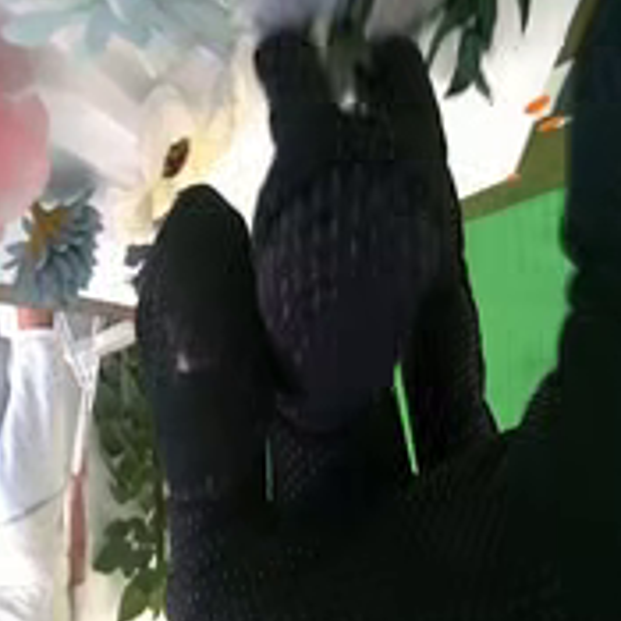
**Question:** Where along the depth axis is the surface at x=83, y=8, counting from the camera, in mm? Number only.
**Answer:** 108

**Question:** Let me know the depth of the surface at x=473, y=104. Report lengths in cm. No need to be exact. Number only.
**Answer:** 18

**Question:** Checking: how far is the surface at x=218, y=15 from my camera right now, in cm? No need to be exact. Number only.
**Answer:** 12

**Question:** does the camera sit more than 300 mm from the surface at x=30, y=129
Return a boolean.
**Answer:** False

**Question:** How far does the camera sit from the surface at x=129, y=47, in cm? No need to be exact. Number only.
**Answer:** 12

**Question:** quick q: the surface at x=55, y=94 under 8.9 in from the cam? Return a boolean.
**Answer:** True

